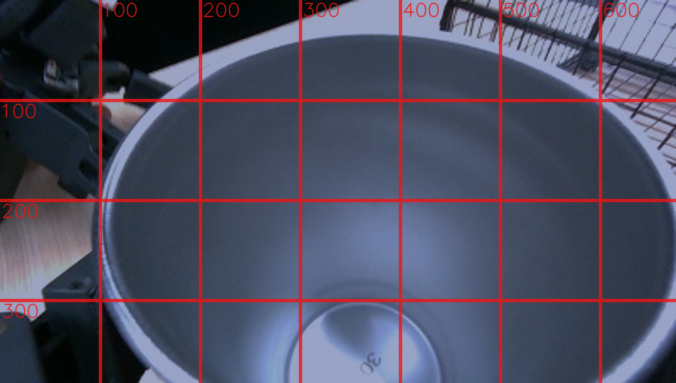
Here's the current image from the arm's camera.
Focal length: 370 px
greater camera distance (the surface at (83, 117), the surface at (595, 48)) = the surface at (83, 117)
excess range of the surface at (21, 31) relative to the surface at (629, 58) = 3.2 centimeters
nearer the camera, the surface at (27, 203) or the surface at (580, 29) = the surface at (27, 203)
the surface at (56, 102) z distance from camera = 17.4 centimeters
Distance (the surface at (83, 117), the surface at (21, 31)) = 4.2 centimeters
